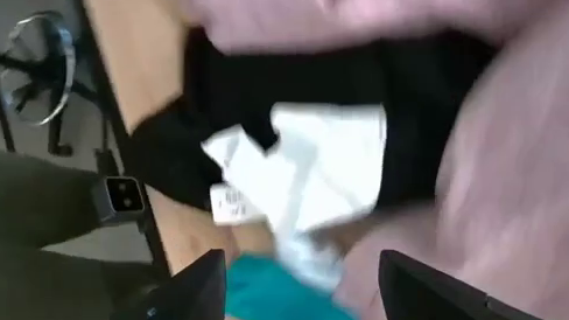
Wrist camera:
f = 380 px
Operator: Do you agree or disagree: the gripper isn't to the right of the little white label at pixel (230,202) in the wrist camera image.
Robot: Disagree
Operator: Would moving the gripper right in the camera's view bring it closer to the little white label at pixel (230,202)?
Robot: No
